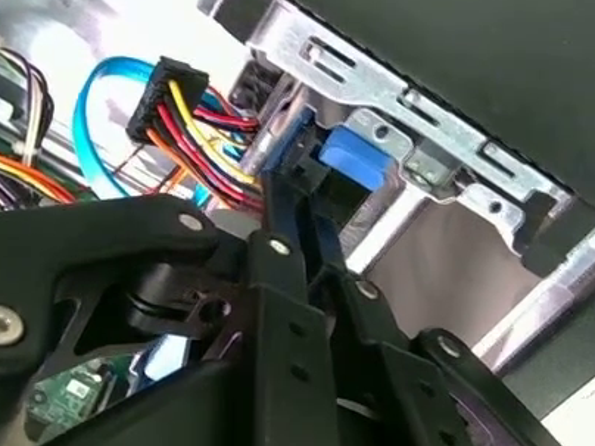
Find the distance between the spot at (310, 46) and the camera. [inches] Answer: approximately 5.0 in
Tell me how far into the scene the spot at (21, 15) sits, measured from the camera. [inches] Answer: approximately 11.2 in
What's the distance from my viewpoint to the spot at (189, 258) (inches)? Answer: approximately 4.1 in
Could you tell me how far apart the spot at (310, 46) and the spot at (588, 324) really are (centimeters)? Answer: approximately 9.6 cm
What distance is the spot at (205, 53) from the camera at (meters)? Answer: approximately 0.291 m
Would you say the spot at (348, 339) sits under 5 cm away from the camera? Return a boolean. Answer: false
